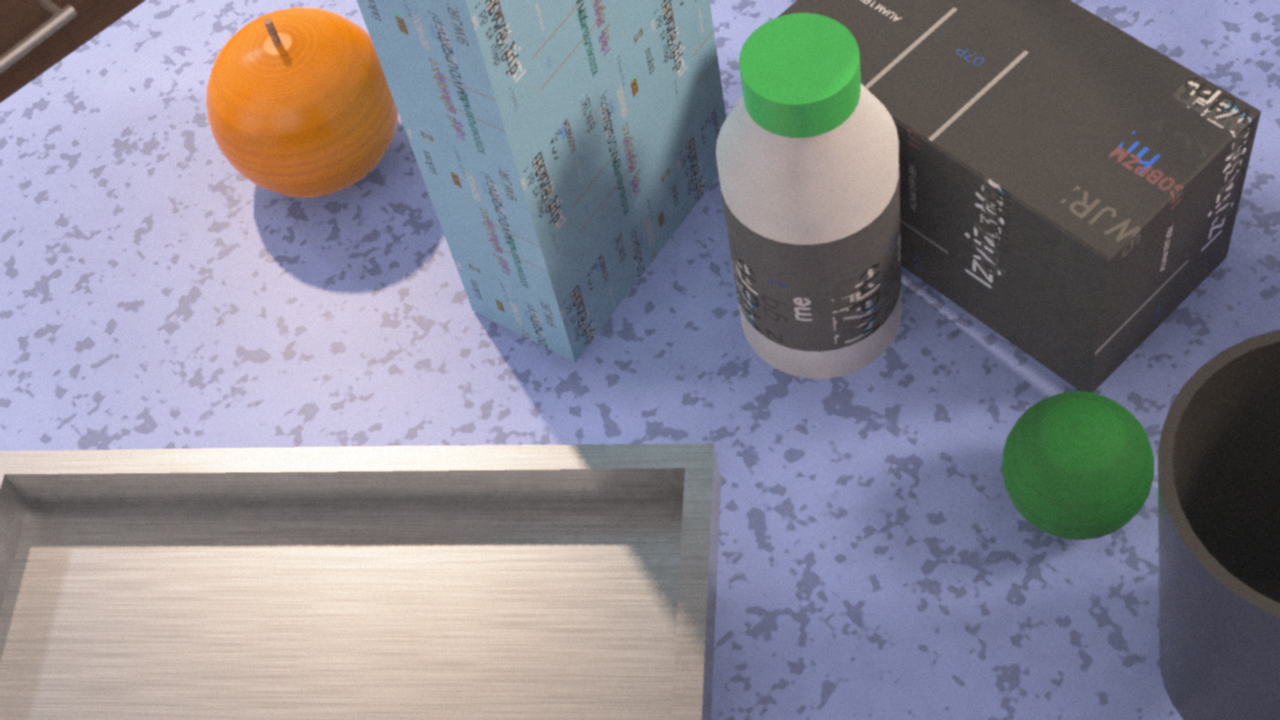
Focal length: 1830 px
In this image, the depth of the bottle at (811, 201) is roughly 47.1cm.
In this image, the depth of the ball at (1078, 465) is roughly 47.2cm.
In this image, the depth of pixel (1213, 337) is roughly 53.0cm.
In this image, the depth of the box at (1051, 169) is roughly 48.4cm.
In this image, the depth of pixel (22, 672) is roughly 51.9cm.
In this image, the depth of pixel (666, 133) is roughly 53.9cm.
